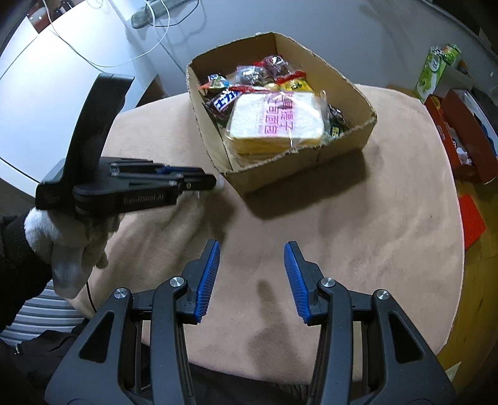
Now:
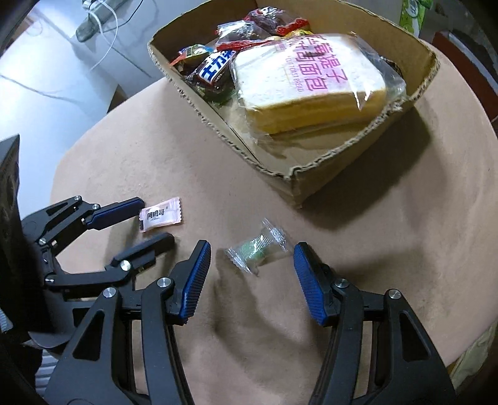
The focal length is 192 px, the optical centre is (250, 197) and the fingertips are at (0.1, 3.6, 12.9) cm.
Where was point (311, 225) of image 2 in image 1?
[251, 214]
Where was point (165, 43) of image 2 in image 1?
[200, 67]
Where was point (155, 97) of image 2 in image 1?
[183, 106]
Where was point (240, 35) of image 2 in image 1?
[247, 80]
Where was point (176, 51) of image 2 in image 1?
[206, 75]
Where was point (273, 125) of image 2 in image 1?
[243, 149]
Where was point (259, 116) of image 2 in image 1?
[235, 142]
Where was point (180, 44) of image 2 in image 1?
[211, 70]
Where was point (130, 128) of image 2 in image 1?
[161, 123]
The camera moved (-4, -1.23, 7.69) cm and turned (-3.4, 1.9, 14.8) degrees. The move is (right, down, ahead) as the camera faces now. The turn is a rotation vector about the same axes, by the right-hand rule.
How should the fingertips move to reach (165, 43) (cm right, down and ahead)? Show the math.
In image 1: (200, 67)
Lens distortion: too large to triangulate
Depth by eye: about 16.2 cm
Right of the camera: about -10.6 cm
Down from the camera: about -19.1 cm
Offset = (right, down, depth) - fingertips = (-10.6, -19.1, 16.2) - (0.1, 3.6, 12.9) = (-10.7, -22.7, 3.3) cm
Is that point where the fingertips would close? no
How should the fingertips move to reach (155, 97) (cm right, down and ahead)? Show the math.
In image 1: (183, 106)
Lens distortion: too large to triangulate
Depth by eye: about 18.6 cm
Right of the camera: about -11.3 cm
Down from the camera: about -11.8 cm
Offset = (right, down, depth) - fingertips = (-11.3, -11.8, 18.6) - (0.1, 3.6, 12.9) = (-11.4, -15.4, 5.7) cm
Is that point where the fingertips would close? no
